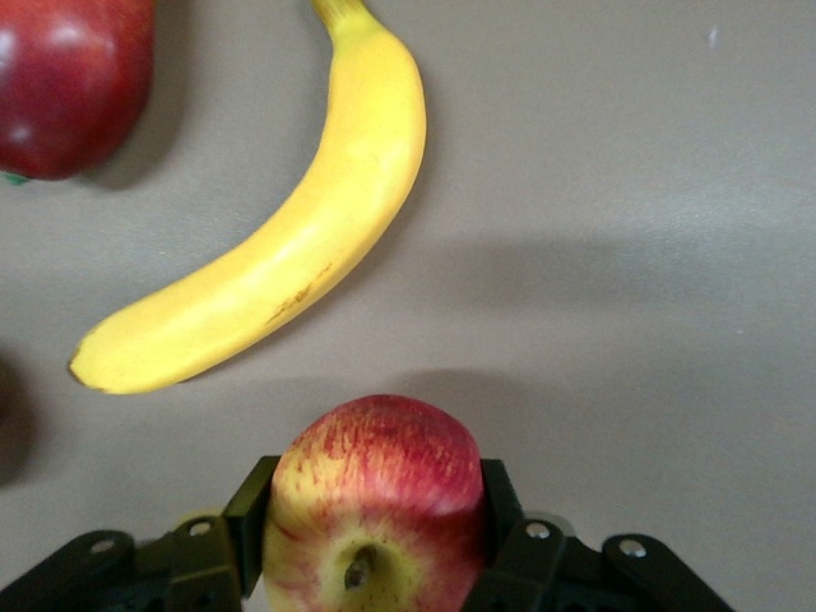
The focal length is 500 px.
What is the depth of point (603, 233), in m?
0.210
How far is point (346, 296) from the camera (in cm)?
21.5
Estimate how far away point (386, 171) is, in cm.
17.7
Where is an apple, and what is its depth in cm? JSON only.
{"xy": [375, 525], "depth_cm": 12.3}
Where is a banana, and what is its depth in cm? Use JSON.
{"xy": [213, 313], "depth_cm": 17.9}
